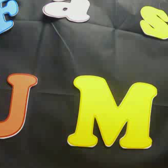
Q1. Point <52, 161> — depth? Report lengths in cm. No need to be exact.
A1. Approx. 53 cm.

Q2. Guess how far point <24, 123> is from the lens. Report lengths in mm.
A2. Approx. 556 mm.

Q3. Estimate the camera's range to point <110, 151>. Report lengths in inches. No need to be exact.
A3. Approx. 22 in.

